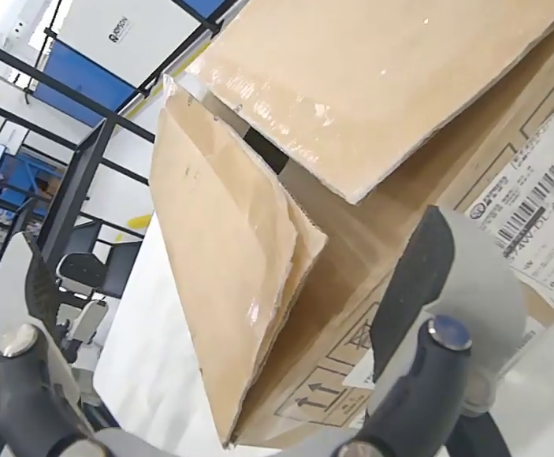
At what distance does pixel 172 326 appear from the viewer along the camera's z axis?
0.586m

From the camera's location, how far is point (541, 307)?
0.758 feet

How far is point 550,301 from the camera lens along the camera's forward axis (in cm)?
23.1

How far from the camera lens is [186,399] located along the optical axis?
49.6 centimetres

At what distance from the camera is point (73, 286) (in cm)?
45.0

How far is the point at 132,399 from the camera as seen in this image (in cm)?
60.0

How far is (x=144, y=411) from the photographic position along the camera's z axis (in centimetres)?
55.7

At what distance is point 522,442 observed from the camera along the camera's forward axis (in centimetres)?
23.7
